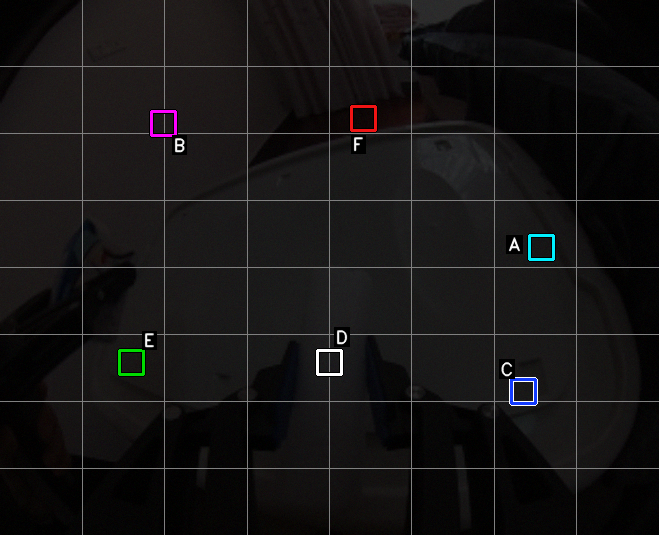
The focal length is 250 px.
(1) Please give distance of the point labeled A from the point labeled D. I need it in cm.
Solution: about 19.2 cm
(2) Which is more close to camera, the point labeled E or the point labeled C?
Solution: the point labeled C
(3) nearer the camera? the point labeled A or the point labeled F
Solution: the point labeled A
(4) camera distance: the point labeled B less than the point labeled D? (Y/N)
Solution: N
